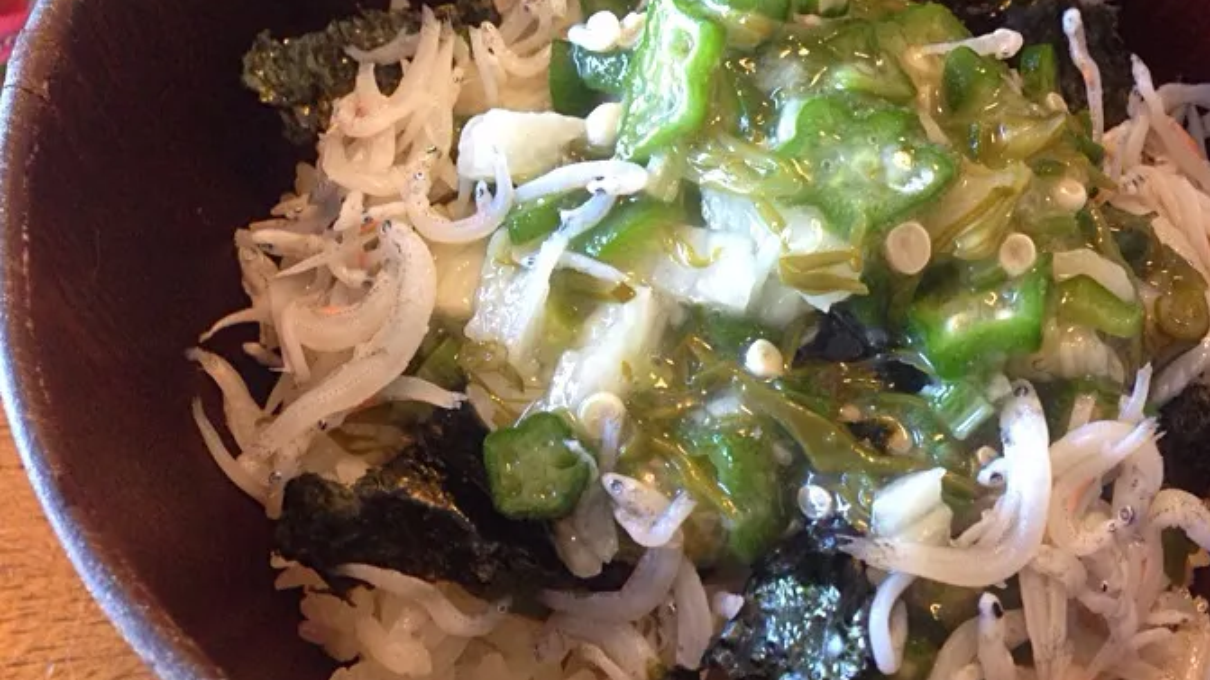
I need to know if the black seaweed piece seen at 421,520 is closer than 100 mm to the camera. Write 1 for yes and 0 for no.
0
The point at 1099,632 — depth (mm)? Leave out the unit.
224
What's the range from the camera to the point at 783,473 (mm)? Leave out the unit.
217
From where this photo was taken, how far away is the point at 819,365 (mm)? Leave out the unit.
224
